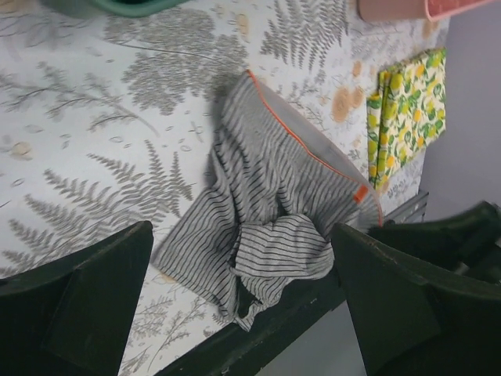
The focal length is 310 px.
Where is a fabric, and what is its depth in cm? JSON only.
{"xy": [405, 110], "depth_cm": 51.7}
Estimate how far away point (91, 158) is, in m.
0.215
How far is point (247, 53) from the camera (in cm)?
28.4
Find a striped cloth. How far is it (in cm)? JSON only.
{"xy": [253, 234], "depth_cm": 30.5}
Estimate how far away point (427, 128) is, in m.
0.570
